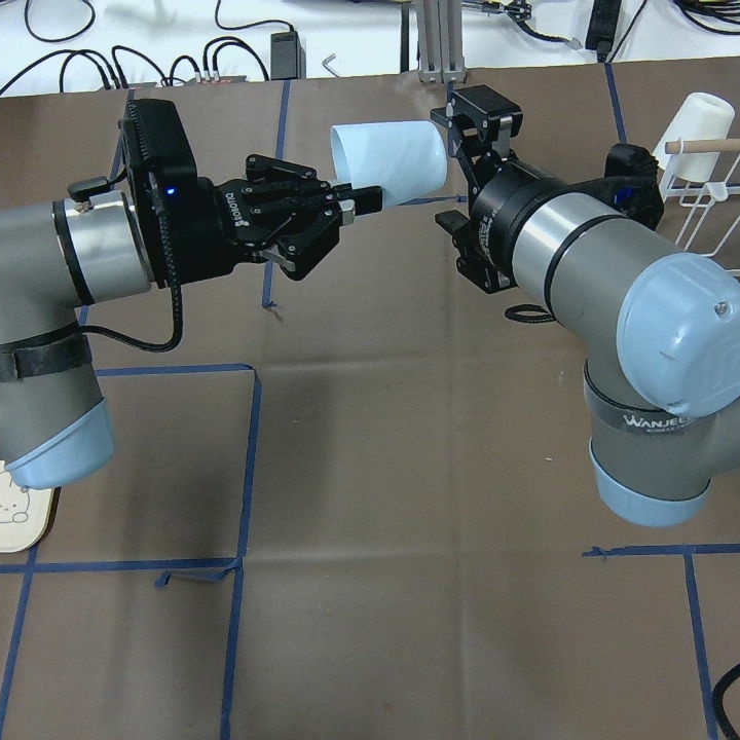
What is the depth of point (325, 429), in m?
0.858
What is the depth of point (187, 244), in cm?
50.6
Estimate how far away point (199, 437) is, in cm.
86.5
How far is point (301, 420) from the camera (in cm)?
86.5
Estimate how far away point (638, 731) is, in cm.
70.7
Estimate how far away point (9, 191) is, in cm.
103.7
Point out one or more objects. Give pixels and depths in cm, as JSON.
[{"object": "white ikea cup", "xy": [702, 116], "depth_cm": 81.9}, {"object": "aluminium frame post", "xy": [441, 60], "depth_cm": 103.4}, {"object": "black power adapter", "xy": [287, 54], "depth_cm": 120.7}]
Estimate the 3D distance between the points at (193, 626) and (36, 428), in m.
0.364
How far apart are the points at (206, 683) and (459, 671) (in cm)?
26.4
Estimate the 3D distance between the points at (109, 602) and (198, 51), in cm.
90.3
